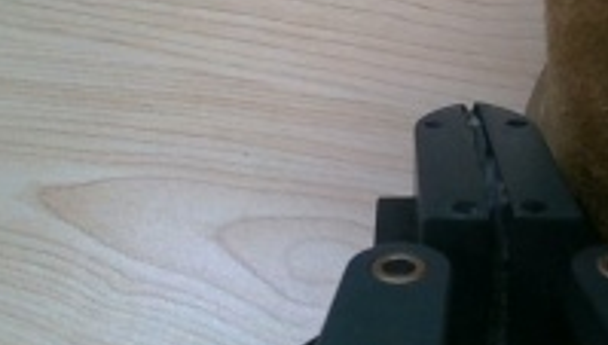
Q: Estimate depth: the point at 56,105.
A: approximately 22cm
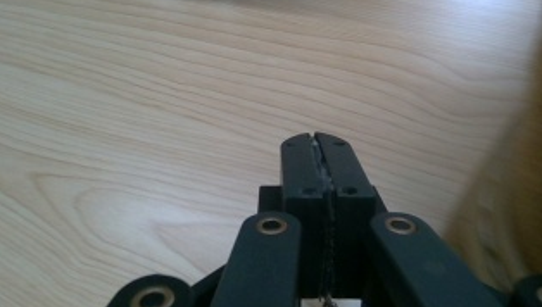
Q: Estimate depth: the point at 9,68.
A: approximately 23cm
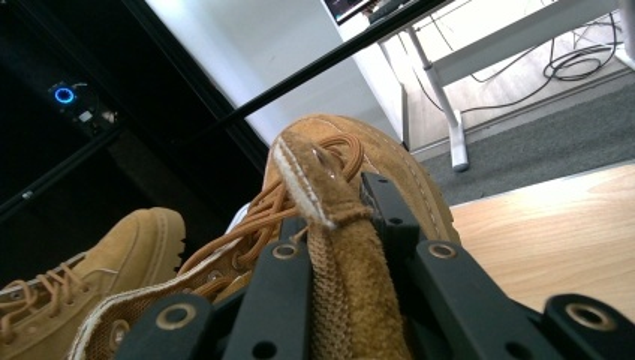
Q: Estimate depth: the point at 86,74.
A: approximately 125cm
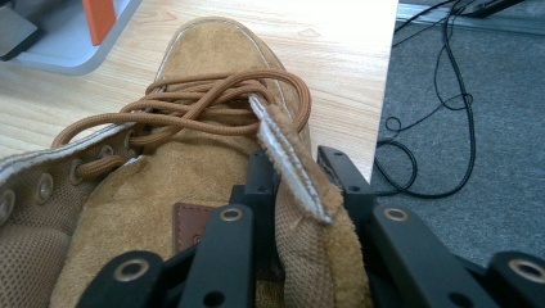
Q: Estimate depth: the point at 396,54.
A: approximately 106cm
